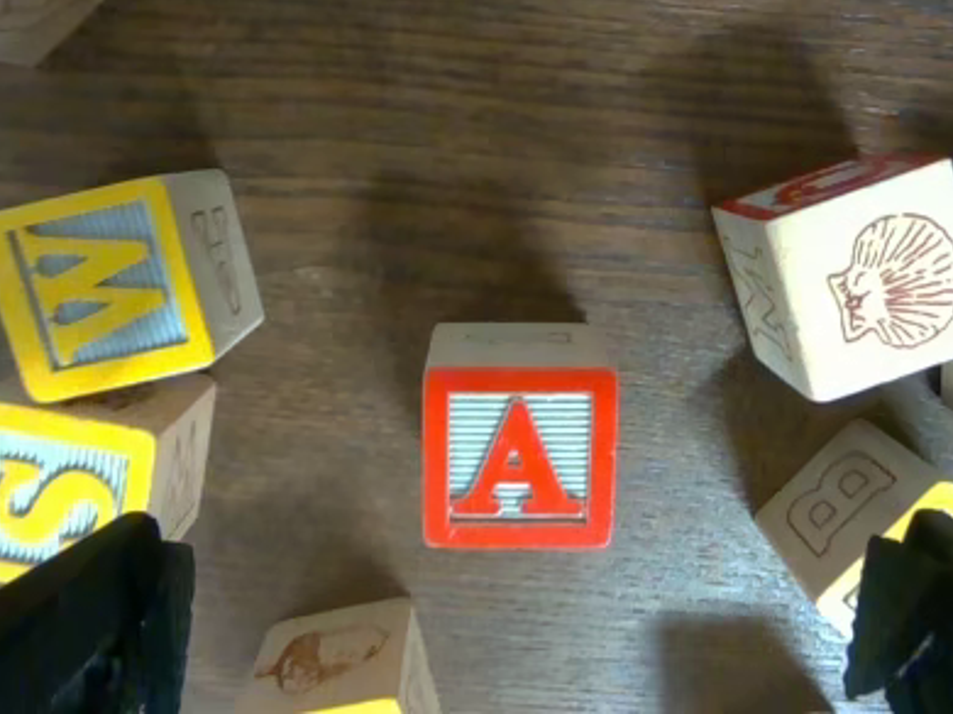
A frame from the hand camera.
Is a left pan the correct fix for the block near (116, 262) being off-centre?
Yes.
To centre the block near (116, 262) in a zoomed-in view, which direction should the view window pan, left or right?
Left.
